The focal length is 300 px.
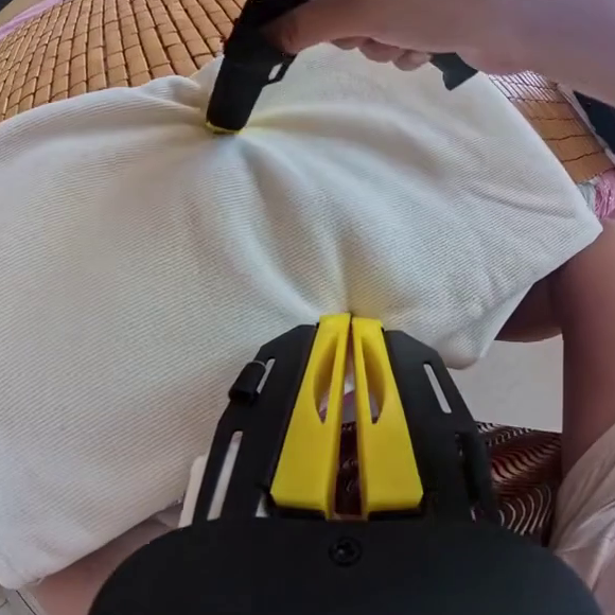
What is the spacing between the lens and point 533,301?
0.430 metres

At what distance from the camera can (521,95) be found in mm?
373

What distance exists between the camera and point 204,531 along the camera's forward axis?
49 mm

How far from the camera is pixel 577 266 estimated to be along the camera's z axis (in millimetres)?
328

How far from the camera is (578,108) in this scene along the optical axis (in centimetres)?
40.5

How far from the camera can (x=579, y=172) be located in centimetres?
34.9

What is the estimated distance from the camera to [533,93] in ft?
1.279

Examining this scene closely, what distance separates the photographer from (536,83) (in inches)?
16.15
